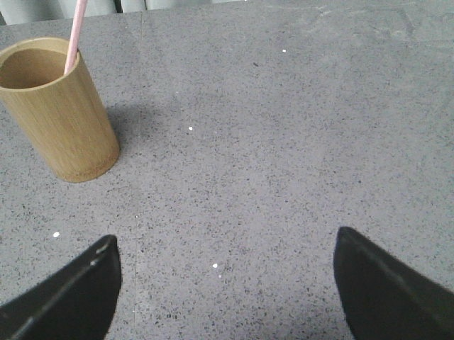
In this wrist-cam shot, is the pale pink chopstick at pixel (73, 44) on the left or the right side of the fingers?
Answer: Left
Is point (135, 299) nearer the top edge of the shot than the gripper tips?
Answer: No
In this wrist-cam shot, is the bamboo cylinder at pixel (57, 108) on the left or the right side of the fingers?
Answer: Left
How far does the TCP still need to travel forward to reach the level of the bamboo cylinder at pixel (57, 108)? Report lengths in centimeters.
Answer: ~20.1 cm
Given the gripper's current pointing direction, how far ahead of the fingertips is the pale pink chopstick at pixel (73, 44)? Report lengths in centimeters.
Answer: ~22.6 cm
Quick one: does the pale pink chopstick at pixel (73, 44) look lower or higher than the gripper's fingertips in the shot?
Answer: Higher
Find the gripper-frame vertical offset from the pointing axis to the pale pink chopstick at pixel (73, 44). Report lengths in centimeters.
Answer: 5.9 cm up
